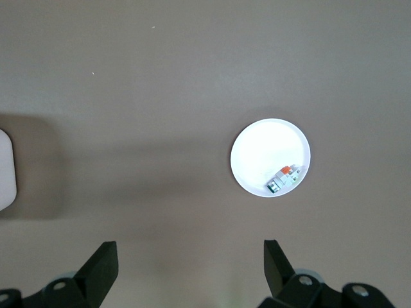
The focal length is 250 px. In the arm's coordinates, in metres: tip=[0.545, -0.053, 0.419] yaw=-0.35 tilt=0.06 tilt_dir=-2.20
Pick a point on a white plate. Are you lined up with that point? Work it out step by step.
White plate: pixel (257, 150)
Going straight down, the gripper lands at: (203, 150)
Error right in the image ≈ 0.127 m
Error up in the image ≈ -0.001 m
Image right, in the arm's axes = (cos(yaw), sin(yaw)) = (cos(-0.35), sin(-0.35)) = (0.939, -0.343)
Image up, in the arm's axes = (-sin(yaw), cos(yaw)) = (0.343, 0.939)
Move = error right × image right + error up × image up = 0.127 × (0.939, -0.343) + (-0.001) × (0.343, 0.939) = (0.119, -0.045) m
Target = tip + move = (0.545, -0.053) + (0.119, -0.045) = (0.664, -0.098) m
Distance to move = √(0.119² + (-0.045)²) = 0.127 m
Lined up (within 0.02 m)? 0.127 ≥ 0.02, so no
